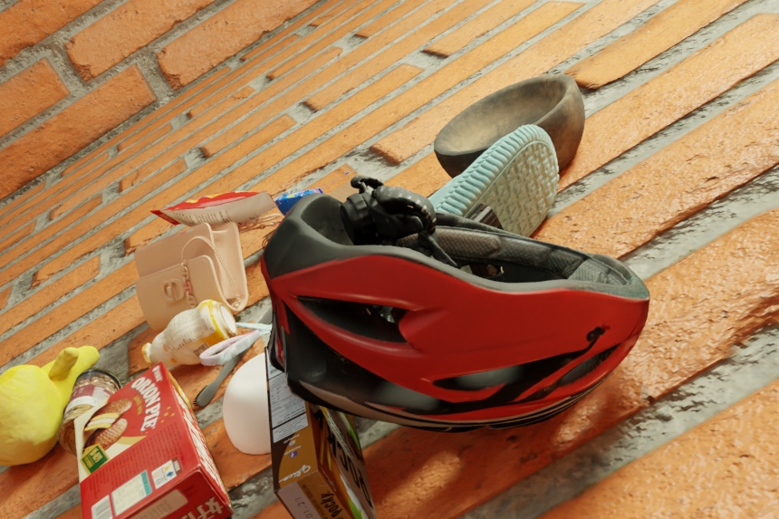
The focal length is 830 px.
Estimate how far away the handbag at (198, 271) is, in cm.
107.3
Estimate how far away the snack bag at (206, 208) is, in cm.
106.1
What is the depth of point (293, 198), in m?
1.090
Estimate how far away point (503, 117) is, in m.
0.879
